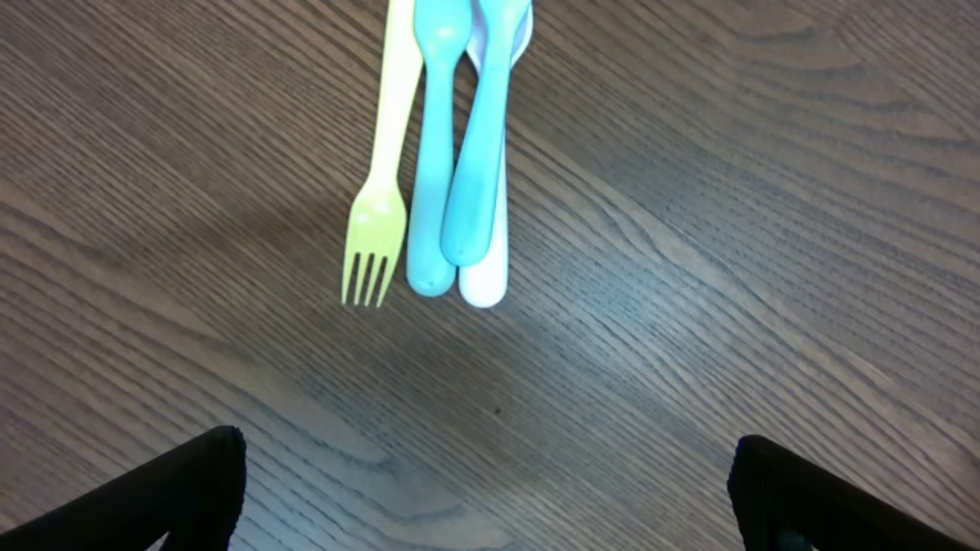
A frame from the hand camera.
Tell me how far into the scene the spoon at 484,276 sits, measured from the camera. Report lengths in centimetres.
22.3 centimeters.

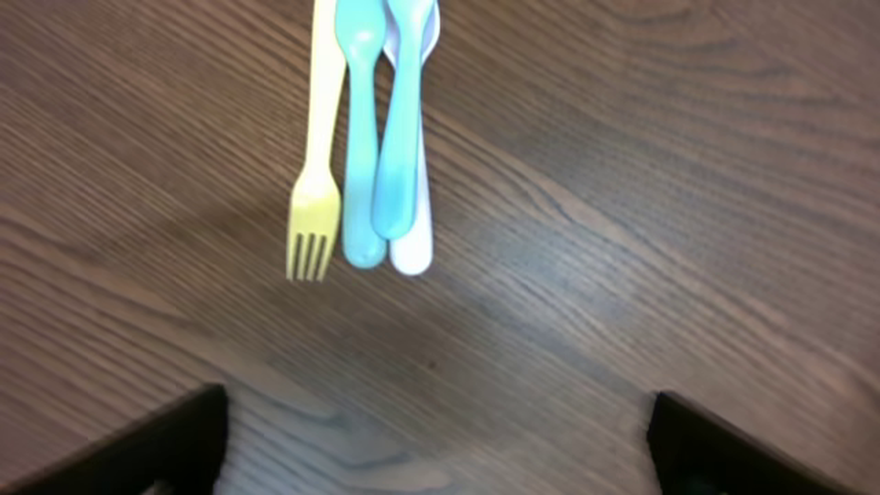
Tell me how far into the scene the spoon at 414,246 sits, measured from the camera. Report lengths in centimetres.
22.6 centimeters.

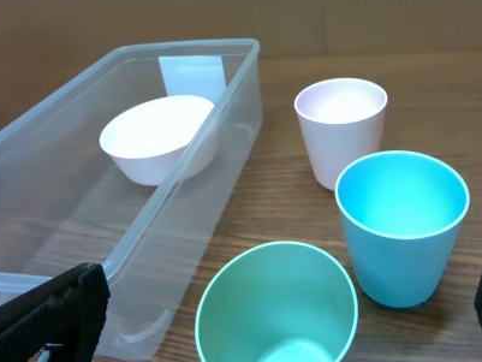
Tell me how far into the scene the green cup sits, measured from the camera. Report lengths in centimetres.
23.0 centimeters.

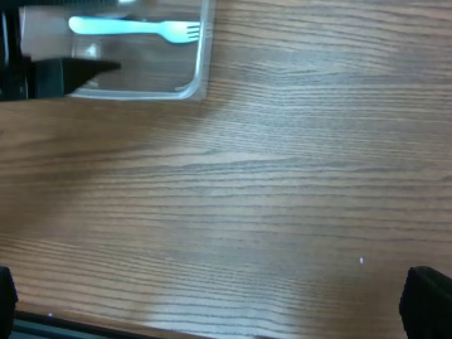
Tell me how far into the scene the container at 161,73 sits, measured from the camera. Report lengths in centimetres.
44.5 centimeters.

